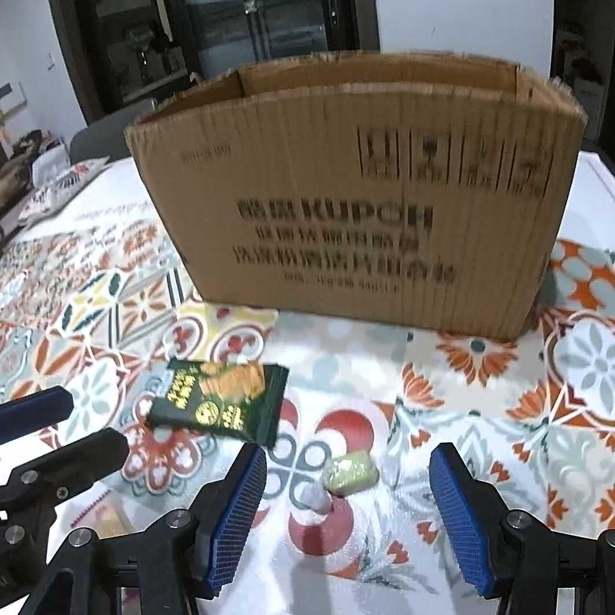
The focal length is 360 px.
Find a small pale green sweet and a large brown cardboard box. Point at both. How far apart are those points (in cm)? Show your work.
Small pale green sweet: at (350, 473), depth ≈ 16.8 cm
Large brown cardboard box: at (398, 189), depth ≈ 14.5 cm
Difference in the image plane ≈ 13.3 cm
Depth difference = 16.8 - 14.5 = 2.3 cm
Distance = √(difference in the image plane² + depth difference²) = √(13.3² + 2.3²) = 13.5 cm
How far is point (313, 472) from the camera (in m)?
0.180
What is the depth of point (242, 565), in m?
0.152
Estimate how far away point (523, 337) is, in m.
0.216
